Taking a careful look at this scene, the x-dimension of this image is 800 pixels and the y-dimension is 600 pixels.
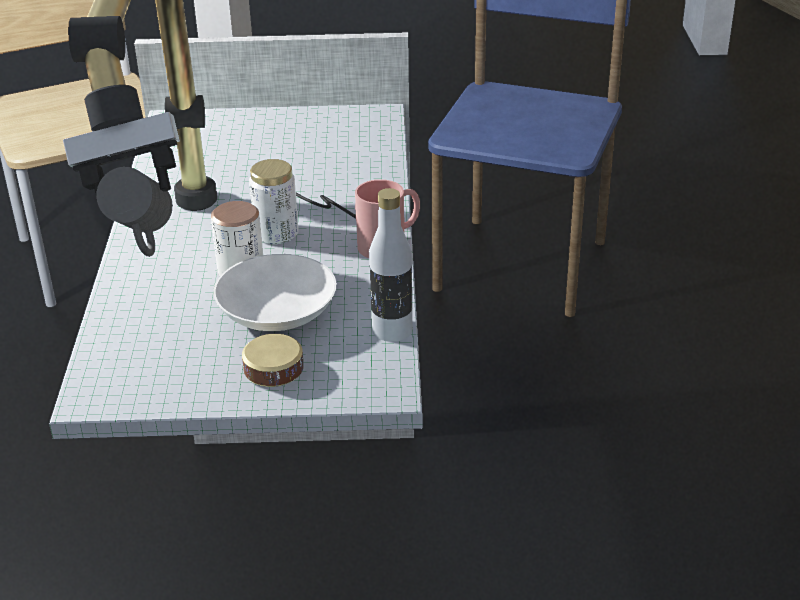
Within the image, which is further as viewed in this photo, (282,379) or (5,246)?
(5,246)

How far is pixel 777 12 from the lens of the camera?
504.1 centimetres

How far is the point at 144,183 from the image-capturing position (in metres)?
1.459

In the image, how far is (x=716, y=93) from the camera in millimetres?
4431

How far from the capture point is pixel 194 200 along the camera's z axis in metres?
2.085

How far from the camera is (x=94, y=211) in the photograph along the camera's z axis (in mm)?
3824

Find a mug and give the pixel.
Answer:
(135, 204)

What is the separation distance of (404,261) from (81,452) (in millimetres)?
1475

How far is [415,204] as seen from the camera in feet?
6.528

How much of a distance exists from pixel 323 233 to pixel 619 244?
1.762 meters

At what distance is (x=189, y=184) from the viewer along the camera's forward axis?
2.085 metres

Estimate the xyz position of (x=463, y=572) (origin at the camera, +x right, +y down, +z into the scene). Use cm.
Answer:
(13.4, 57.3, 257.9)

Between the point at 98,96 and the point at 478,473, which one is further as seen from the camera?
the point at 478,473

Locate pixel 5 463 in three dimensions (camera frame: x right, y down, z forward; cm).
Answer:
(-92.7, 38.4, 288.1)

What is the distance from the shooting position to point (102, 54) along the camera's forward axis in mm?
1504

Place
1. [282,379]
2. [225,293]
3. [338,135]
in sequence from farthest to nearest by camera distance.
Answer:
1. [338,135]
2. [225,293]
3. [282,379]

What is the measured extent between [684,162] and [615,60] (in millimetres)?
840

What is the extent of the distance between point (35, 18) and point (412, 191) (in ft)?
6.003

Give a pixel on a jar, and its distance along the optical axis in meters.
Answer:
(275, 200), 1.955 meters
